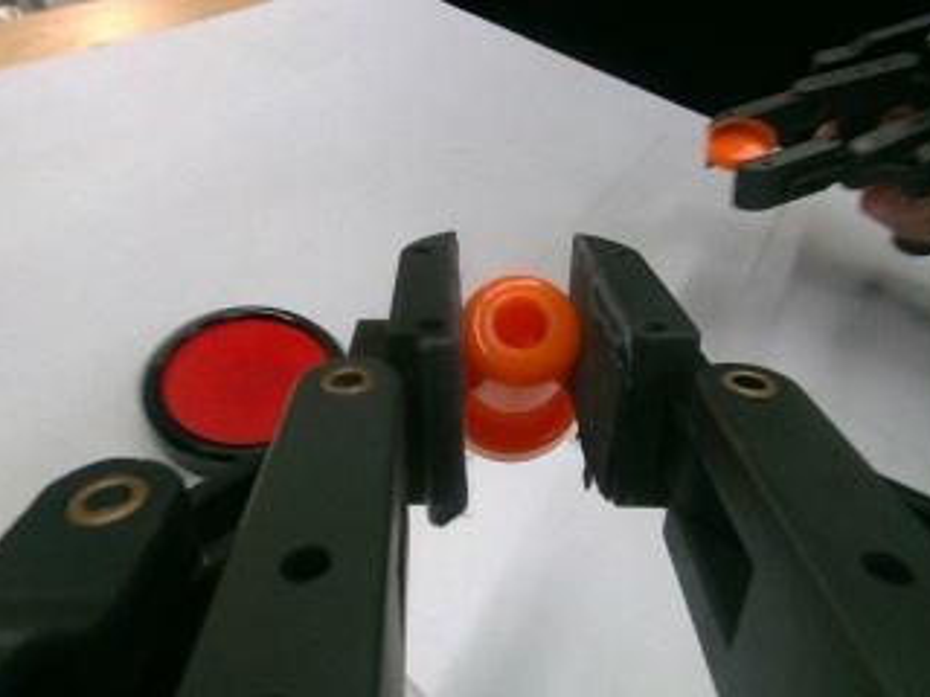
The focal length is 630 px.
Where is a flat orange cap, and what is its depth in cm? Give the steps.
Position in the image: (739, 140)
Opposite edges: (707, 143), (777, 143)
Span in pixels = 777 - 707 = 70 px
True span ~ 2.8 cm
Depth = focal length * true span / span in pixels = 630 * 2.8 / 70 = 25.2 cm
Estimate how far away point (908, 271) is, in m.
0.39
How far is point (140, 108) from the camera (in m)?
0.34
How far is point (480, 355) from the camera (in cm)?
9.9
